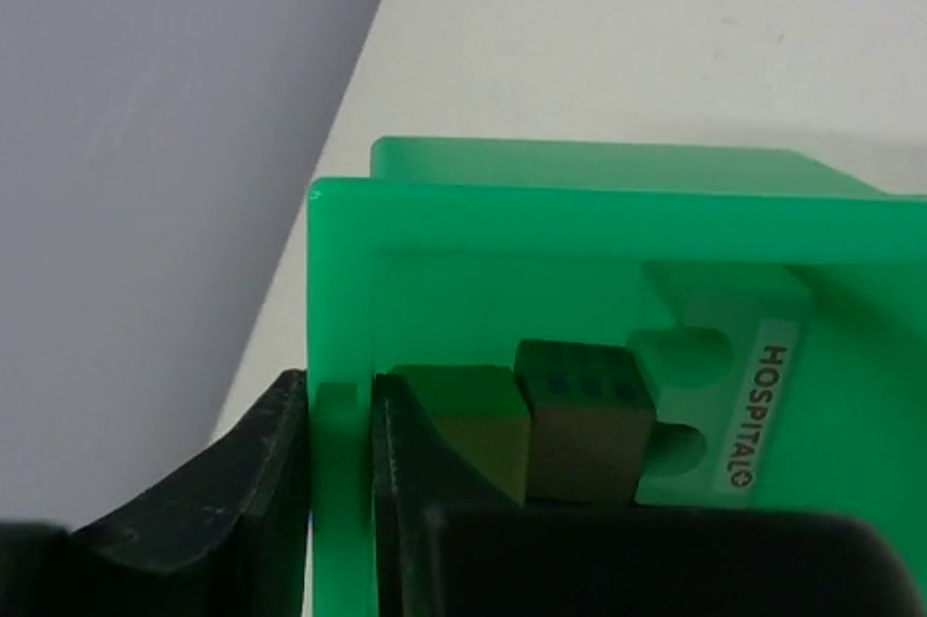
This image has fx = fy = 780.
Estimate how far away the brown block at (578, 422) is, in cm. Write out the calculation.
Real size ≈ 2.9 cm
Edge pixels: (531, 419), (650, 428)
Apparent size = √((650 - 531)² + (428 - 419)²) = 119 px
Depth = focal length × real size / apparent size = 780 × 2.9 / 119 = 19.0 cm
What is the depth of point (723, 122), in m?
0.290
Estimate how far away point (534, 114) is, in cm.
37.0
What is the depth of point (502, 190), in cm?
11.9
